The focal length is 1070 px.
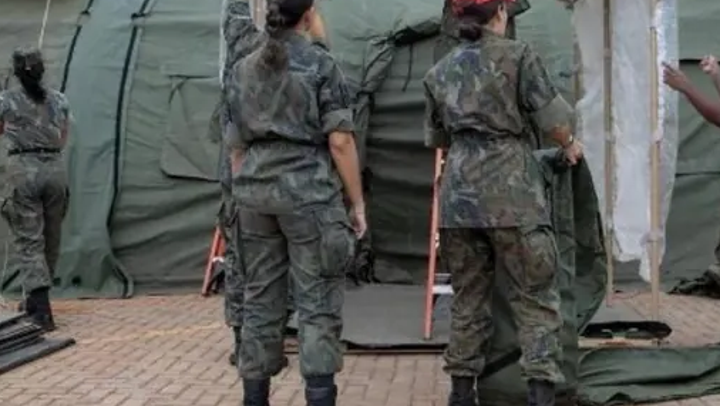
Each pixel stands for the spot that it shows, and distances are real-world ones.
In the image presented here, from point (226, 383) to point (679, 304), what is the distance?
4.09m

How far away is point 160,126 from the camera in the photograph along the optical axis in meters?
9.56

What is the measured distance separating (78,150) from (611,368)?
17.9ft

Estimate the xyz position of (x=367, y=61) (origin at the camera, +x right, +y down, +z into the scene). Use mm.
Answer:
(68, -1232, 9313)

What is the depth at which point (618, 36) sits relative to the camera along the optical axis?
6.84 meters

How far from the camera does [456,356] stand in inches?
187

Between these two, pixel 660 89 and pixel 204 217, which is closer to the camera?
pixel 660 89

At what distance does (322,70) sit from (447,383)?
213 cm

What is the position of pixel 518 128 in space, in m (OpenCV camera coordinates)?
(0.66, -0.31, 4.45)

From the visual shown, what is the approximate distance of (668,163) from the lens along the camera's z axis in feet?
20.4

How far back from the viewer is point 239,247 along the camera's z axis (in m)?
4.50

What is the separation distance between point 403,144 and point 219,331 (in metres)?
2.59

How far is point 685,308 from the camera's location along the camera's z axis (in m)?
8.15

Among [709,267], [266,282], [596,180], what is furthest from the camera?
[709,267]

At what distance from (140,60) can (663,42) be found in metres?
5.30

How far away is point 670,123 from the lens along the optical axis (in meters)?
6.19

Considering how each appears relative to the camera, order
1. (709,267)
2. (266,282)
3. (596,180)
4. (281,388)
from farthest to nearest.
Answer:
(709,267)
(596,180)
(281,388)
(266,282)

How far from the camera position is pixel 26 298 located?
7.49 meters

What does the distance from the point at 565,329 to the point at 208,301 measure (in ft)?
14.6

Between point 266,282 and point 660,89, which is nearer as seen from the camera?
point 266,282

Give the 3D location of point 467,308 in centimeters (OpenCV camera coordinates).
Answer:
(47, 46, 473)

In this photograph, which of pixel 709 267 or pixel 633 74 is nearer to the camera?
pixel 633 74

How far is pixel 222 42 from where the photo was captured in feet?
17.9
